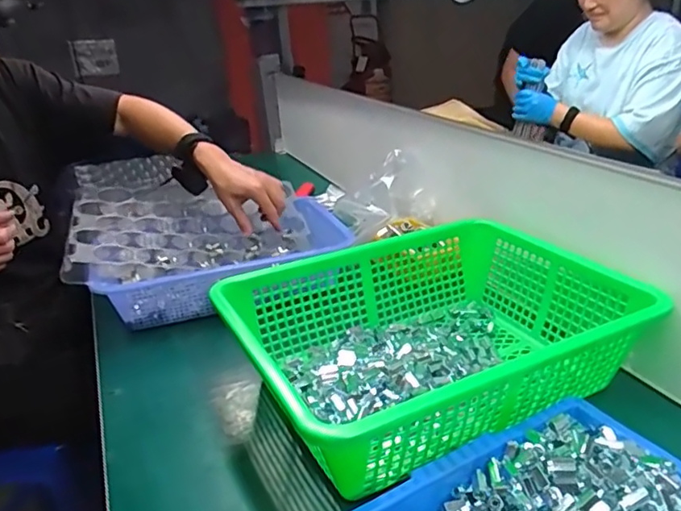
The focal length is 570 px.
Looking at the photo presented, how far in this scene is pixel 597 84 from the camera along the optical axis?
60.45 inches

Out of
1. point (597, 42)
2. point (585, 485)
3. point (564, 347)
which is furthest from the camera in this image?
point (597, 42)

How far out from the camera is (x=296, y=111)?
1652 millimetres

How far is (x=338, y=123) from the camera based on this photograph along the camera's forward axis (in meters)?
1.543

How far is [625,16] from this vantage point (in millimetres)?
1445

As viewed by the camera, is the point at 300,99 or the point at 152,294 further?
the point at 300,99

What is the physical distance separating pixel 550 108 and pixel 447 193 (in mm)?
721

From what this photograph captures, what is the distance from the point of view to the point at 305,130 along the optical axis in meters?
1.649

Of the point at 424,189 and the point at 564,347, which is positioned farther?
the point at 424,189

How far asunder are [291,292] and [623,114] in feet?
3.704

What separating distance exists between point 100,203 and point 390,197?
45.6 cm

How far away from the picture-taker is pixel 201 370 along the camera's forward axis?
27.17 inches

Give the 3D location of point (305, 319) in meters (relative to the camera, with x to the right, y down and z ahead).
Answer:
(-0.042, 0.078, 0.692)

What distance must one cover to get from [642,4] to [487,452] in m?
1.396

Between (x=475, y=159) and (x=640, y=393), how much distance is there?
39.5 cm

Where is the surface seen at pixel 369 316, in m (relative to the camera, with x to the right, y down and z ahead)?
(0.037, 0.077, 0.724)

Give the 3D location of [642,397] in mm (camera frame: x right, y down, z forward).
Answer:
(321, 151, 600)

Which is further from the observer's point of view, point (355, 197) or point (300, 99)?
point (300, 99)

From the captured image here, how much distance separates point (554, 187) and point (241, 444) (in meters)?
0.485

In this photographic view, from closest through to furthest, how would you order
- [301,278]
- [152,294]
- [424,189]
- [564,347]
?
[564,347], [301,278], [152,294], [424,189]

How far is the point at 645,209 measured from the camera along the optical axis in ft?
1.983

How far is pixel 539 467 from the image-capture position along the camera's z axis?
45.8 centimetres

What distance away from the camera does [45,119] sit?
102.9cm
